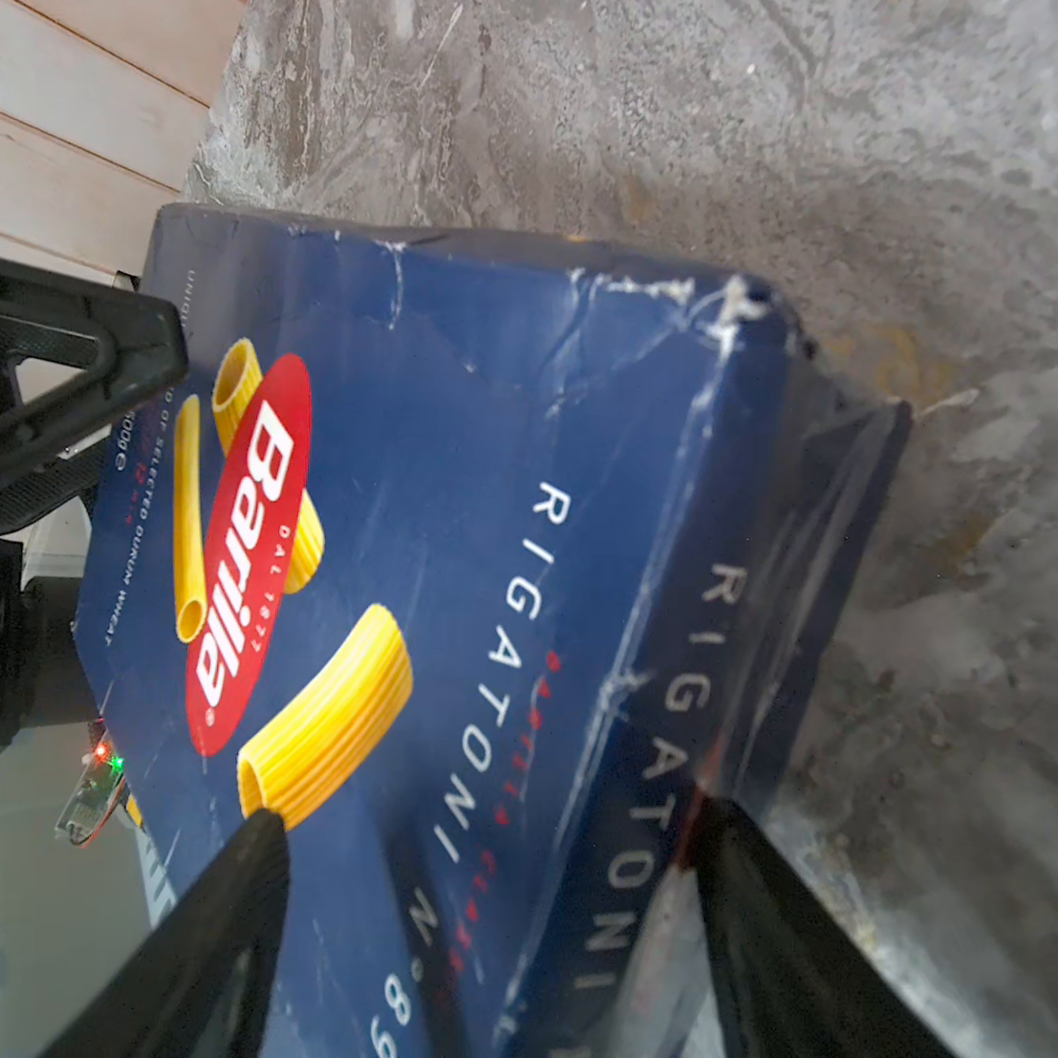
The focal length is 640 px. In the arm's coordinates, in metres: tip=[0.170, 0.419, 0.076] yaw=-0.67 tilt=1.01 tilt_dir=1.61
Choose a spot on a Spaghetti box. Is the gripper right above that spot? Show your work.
Spaghetti box: pixel (484, 521)
Where the gripper would land: (474, 841)
Gap right in the image ≈ 0.013 m
Gap up in the image ≈ 0.042 m
Image right, in the arm's axes = (cos(yaw), sin(yaw)) = (cos(-0.67), sin(-0.67)) = (0.784, -0.621)
Image up, in the arm's axes = (-sin(yaw), cos(yaw)) = (0.621, 0.784)
Move = gap right × image right + gap up × image up = 0.013 × (0.784, -0.621) + 0.042 × (0.621, 0.784) = (0.036, 0.025) m
Target = tip + move = (0.170, 0.419) + (0.036, 0.025) = (0.206, 0.444) m
Distance to move = √(0.036² + 0.025²) = 0.044 m
Lined up (within 0.02 m)? 0.044 ≥ 0.02, so no
